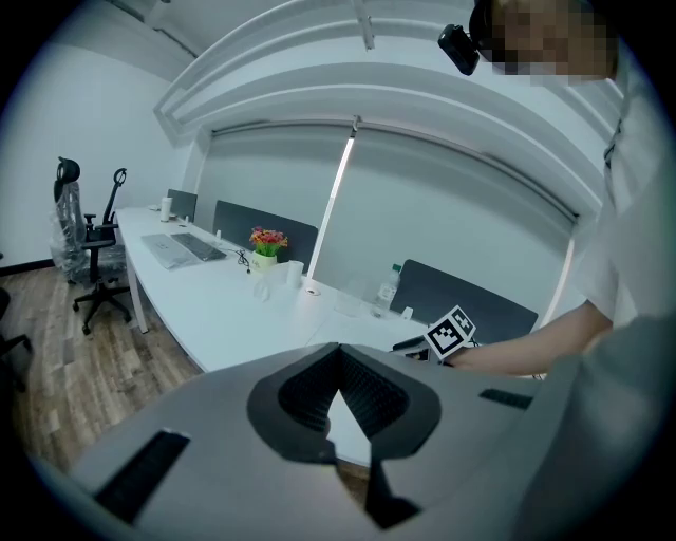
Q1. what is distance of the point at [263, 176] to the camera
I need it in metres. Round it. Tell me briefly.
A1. The range from the camera to the point at [263, 176] is 1.12 metres.

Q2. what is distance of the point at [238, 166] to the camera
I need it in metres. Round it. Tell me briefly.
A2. The range from the camera to the point at [238, 166] is 1.19 metres.

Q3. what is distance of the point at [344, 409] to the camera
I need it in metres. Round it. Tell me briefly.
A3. The range from the camera to the point at [344, 409] is 0.23 metres.

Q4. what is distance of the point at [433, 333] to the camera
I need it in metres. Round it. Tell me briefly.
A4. The range from the camera to the point at [433, 333] is 0.26 metres.

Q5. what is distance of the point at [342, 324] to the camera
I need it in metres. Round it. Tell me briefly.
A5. The range from the camera to the point at [342, 324] is 0.49 metres.

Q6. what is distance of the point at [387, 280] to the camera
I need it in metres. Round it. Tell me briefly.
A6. The range from the camera to the point at [387, 280] is 0.58 metres.

